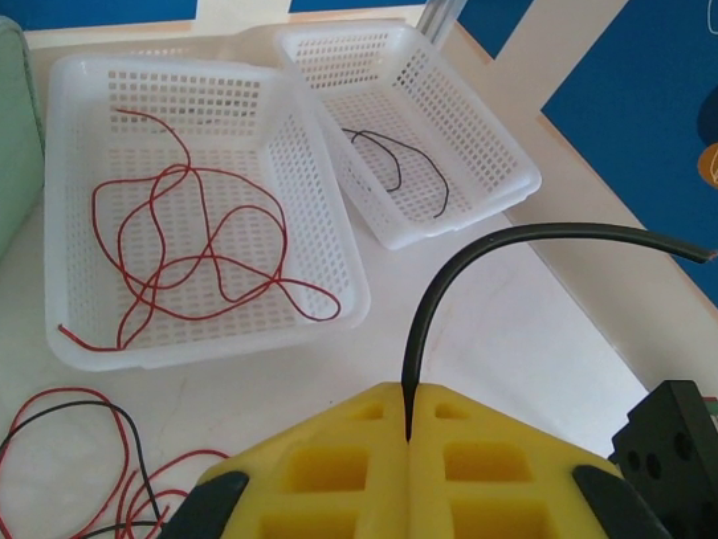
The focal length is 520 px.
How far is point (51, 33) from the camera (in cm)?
51.6
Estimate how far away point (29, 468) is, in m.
0.413
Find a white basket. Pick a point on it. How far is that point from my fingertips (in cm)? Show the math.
Where the fingertips would meet: at (410, 414), depth ≈ 9.4 cm
White basket: at (240, 121), depth ≈ 66.1 cm
Ahead = object depth - fingertip depth = 66.1 - 9.4 = 56.7 cm
Right of the fingertips ≈ -20.7 cm
Down from the fingertips ≈ -16.1 cm
Straight-line distance = √(ahead² + right² + down²) = √(56.7² + (-20.7)² + (-16.1)²) = 62.5 cm
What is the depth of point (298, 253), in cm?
59.9
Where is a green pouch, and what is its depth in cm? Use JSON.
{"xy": [11, 151], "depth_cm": 43.8}
